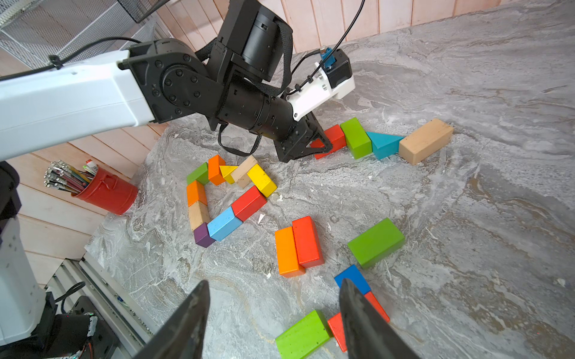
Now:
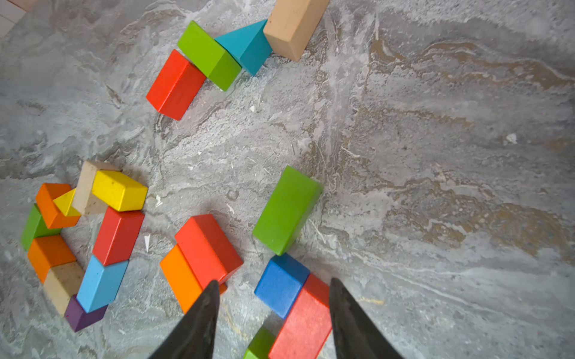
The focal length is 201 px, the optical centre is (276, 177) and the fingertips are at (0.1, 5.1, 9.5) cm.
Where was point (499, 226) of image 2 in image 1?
[534, 335]
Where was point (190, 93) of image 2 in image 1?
[332, 150]
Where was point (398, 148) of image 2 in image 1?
[468, 248]
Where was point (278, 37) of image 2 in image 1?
[408, 149]
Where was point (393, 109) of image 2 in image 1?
[473, 222]
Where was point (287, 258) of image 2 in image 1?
[358, 276]
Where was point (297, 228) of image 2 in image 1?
[374, 260]
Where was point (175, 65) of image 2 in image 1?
[334, 132]
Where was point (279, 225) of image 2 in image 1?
[364, 252]
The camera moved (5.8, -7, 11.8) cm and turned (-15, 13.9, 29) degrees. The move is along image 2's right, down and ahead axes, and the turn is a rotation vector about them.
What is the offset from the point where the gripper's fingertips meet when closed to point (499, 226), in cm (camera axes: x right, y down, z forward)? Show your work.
Same point in image 1: (534, 335)
Lens distortion: small, but non-square pixels can throw off triangulation
Depth: about 13.3 cm
Right of the camera = (x - centre x) * depth / focal length = (499 - 276) * 13.3 / 201 = 14.8 cm
Down from the camera = (y - centre y) * depth / focal length = (226 - 177) * 13.3 / 201 = 3.2 cm
From the fingertips = (right, down, depth) - fingertips = (14.8, 3.2, 13.3) - (0.1, 5.1, 9.5) = (14.7, -1.9, 3.8) cm
Is that point where the fingertips would close? no
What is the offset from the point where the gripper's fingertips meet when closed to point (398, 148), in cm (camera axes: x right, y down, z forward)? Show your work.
Same point in image 1: (468, 248)
Lens distortion: small, but non-square pixels can throw off triangulation
Depth: about 15.7 cm
Right of the camera: about 9.6 cm
Down from the camera: about -2.1 cm
From the fingertips = (right, down, depth) - fingertips = (9.6, -2.1, 15.7) - (0.1, 5.1, 9.5) = (9.5, -7.2, 6.2) cm
Is that point where the fingertips would close? no
